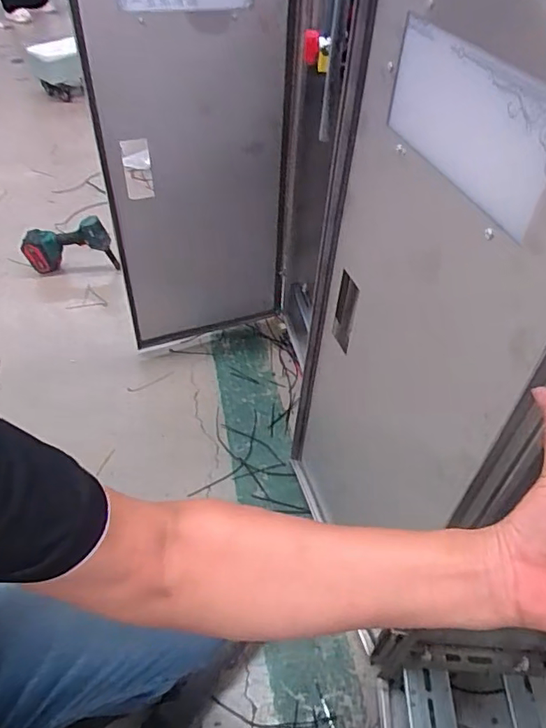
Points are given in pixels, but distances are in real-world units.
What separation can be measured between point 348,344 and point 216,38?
638mm

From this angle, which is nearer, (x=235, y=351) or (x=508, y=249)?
(x=508, y=249)

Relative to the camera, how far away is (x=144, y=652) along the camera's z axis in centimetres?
44.8

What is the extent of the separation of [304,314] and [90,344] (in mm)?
610

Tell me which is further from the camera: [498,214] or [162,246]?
[162,246]

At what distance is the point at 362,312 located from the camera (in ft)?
2.52

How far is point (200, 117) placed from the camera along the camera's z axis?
3.580ft

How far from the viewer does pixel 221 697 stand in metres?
0.86

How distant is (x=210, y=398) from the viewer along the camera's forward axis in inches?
51.72

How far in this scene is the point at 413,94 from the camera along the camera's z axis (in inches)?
20.77

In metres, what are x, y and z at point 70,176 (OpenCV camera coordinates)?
(-0.810, -0.748, 2.058)

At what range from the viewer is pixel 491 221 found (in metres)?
0.44

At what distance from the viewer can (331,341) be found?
0.86 meters

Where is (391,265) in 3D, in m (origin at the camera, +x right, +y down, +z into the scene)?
(0.150, -0.126, 0.655)

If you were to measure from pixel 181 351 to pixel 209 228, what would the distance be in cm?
33.9

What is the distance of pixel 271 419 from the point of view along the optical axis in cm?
127.7

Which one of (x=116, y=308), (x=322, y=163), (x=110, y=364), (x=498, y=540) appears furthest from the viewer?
(x=116, y=308)

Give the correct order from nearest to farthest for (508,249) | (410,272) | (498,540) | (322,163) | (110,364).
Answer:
(498,540) → (508,249) → (410,272) → (322,163) → (110,364)

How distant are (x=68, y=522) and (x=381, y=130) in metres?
0.53

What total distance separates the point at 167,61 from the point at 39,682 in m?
1.01

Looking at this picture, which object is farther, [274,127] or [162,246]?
[162,246]

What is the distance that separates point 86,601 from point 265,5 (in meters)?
1.01

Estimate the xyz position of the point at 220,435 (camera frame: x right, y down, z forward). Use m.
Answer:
(-0.125, 0.172, 1.239)
